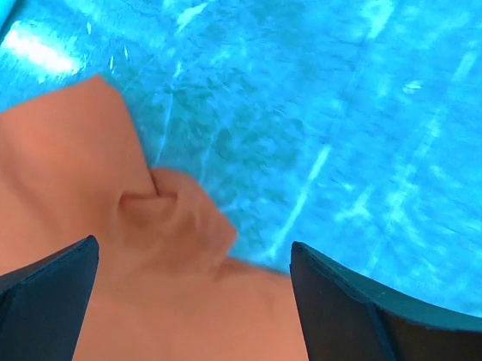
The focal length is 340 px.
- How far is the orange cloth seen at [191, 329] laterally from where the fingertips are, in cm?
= left: 0.6
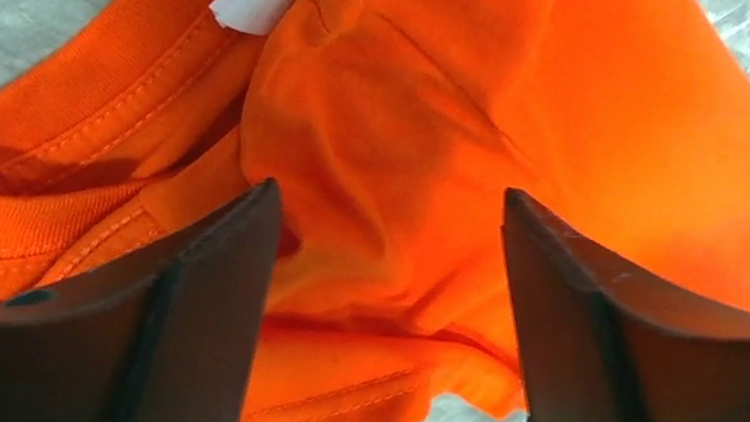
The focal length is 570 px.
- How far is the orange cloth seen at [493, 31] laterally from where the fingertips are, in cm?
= right: 2.8
